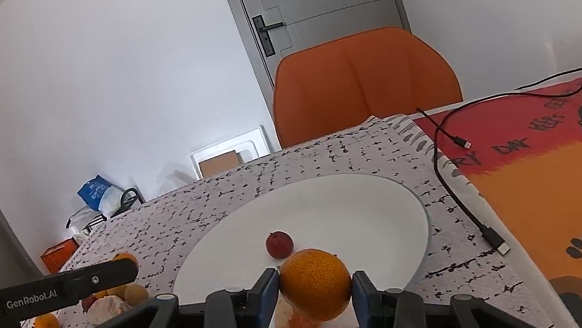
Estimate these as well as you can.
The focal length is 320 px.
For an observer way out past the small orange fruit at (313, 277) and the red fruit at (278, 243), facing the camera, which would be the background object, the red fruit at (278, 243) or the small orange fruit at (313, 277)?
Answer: The small orange fruit.
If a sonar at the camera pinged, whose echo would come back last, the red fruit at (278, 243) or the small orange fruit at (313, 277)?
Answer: The red fruit.
